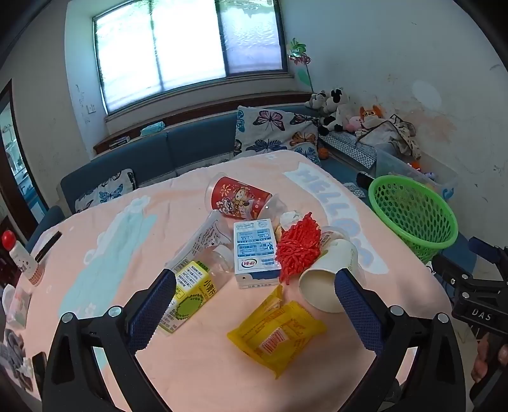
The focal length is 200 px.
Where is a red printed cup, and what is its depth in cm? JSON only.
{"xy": [230, 196], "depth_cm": 35.8}
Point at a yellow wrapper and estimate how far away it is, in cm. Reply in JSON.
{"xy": [274, 333], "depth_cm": 18.6}
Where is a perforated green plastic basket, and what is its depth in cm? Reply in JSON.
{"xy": [411, 209], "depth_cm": 44.6}
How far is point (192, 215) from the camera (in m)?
0.43
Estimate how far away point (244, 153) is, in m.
1.18
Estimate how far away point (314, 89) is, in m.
1.44
